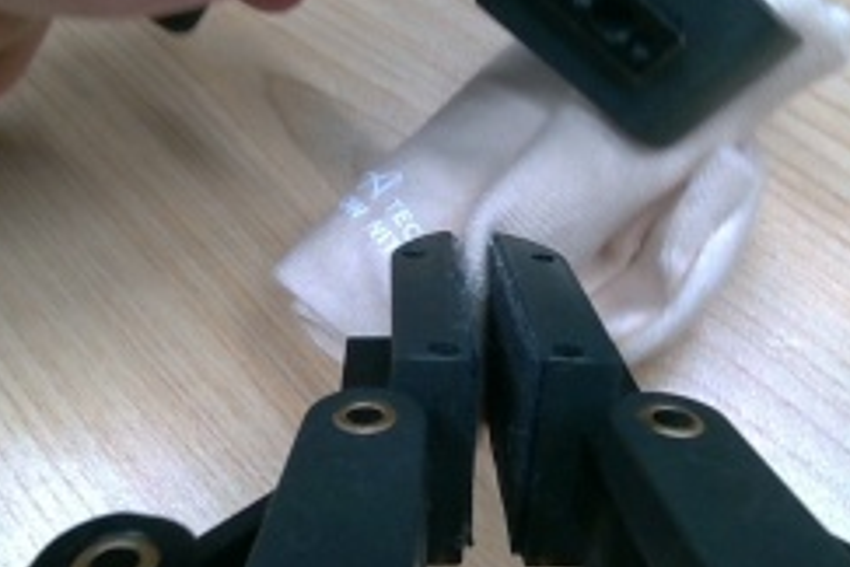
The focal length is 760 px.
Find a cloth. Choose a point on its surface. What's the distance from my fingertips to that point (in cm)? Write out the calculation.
Where the fingertips would meet: pixel (468, 317), depth ~ 11.2 cm
Cloth: pixel (519, 166), depth ~ 11.4 cm
Ahead = object depth - fingertip depth = 11.4 - 11.2 = 0.2 cm
Right of the fingertips ~ 0.8 cm
Down from the fingertips ~ -2.2 cm
Distance = sqrt(ahead**2 + right**2 + down**2) = sqrt(0.2**2 + 0.8**2 + (-2.2)**2) = 2.3 cm
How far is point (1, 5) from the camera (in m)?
0.089
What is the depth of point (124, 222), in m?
0.150
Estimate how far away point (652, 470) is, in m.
0.060
